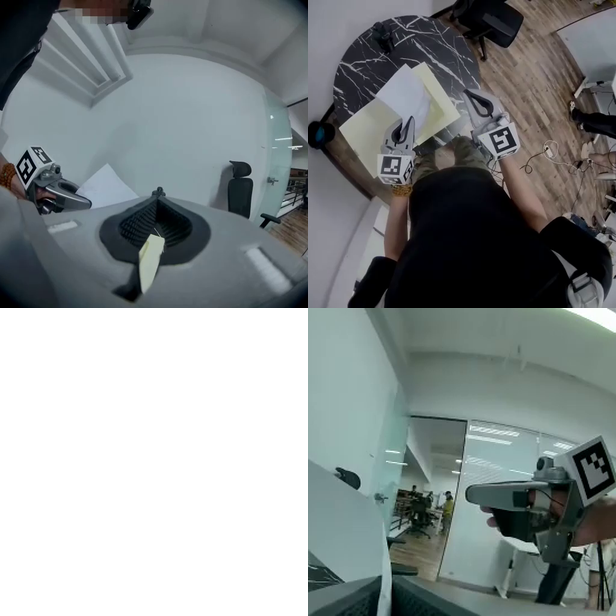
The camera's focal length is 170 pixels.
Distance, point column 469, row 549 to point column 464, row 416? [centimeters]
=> 193 centimeters
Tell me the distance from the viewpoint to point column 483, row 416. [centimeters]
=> 273 centimeters
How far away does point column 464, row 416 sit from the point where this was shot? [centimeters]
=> 275 centimeters
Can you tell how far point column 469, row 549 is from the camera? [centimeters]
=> 215 centimeters
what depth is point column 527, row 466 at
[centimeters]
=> 255 centimeters
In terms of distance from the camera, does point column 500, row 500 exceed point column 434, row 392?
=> nope
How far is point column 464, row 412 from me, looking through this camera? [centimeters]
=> 277 centimeters
